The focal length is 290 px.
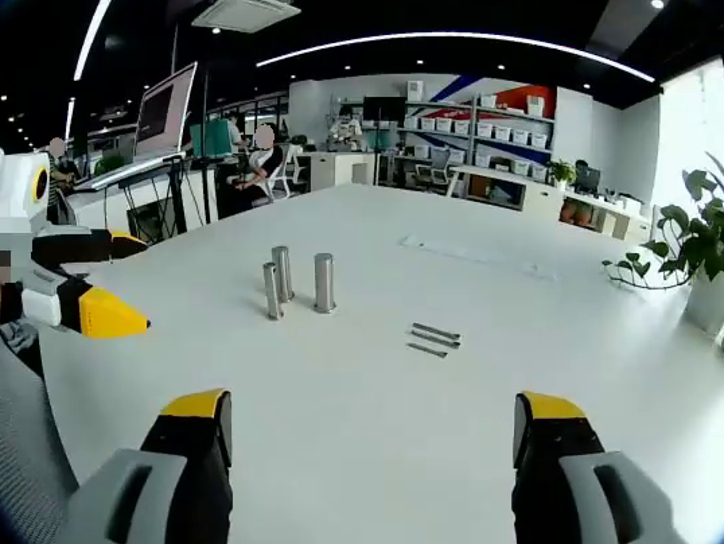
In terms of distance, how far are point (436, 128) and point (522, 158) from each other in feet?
5.632

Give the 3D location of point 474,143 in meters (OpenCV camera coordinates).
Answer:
(2.051, -2.333, 4.542)

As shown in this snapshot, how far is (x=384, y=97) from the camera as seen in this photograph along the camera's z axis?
362.7 cm

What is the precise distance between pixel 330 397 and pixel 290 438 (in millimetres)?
49

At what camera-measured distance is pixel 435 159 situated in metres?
4.951

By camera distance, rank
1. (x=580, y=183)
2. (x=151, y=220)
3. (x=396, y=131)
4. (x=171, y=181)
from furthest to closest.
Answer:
(x=396, y=131), (x=580, y=183), (x=151, y=220), (x=171, y=181)

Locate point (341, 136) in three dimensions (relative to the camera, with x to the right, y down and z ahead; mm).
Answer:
(-350, -2313, 4496)

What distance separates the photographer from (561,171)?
246.1 cm

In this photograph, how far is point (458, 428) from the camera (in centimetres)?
18.2

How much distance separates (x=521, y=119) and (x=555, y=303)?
5.300 meters

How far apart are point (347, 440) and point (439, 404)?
0.258ft

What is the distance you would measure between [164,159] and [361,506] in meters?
0.715

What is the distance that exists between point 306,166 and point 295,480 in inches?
156.45

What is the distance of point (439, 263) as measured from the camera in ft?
1.507

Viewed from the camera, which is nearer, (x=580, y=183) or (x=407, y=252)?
(x=407, y=252)

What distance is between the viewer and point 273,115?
5603mm

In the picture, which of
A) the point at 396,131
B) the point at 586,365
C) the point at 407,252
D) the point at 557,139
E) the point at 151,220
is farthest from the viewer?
the point at 396,131

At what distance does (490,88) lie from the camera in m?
4.192

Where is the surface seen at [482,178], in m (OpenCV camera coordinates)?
(2.130, -1.646, 4.542)

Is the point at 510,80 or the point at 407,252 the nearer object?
the point at 407,252

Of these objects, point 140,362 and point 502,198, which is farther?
point 502,198

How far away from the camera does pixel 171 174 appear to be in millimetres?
692

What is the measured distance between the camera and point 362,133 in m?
4.537
